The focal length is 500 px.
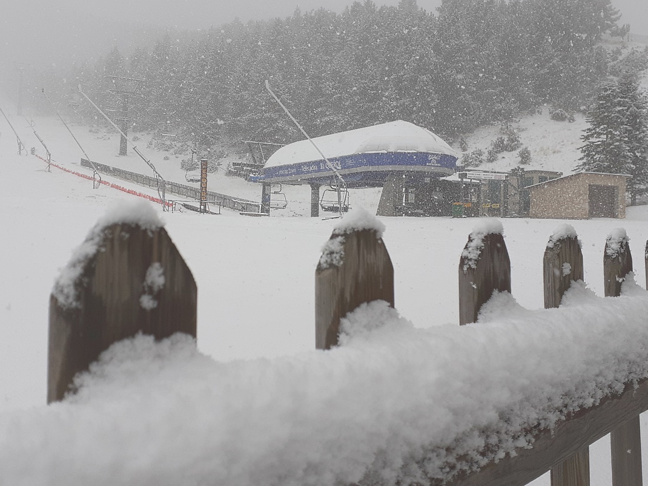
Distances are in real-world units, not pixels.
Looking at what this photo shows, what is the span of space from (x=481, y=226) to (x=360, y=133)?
19367 millimetres

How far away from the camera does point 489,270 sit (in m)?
1.01

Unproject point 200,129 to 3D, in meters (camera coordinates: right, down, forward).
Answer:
(-10.96, -10.07, 43.64)

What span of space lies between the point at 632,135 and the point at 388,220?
17664 mm

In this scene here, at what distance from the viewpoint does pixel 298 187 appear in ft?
115

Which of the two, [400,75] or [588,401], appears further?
[400,75]

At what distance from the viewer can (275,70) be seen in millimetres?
42030

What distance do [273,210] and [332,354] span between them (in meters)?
26.7

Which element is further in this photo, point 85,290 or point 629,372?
point 629,372

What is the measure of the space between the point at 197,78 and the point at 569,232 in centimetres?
4817

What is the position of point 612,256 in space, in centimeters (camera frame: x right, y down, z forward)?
(81, 4, 147)

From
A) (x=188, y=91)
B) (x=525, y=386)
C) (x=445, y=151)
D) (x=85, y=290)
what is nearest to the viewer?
(x=85, y=290)

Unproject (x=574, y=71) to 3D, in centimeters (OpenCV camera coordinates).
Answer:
(2119, -1466, 4322)

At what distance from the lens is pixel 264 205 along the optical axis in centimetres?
2356

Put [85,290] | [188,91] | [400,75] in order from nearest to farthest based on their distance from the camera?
[85,290], [400,75], [188,91]

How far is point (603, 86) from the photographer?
2678 centimetres

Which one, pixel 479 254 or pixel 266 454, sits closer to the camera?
pixel 266 454

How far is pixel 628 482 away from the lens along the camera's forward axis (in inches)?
53.5

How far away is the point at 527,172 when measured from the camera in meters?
22.0

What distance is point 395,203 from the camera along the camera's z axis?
60.5 feet

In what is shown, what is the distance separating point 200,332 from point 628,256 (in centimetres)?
294

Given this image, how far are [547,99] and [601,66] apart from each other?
25.1 ft

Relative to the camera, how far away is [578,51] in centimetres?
4669
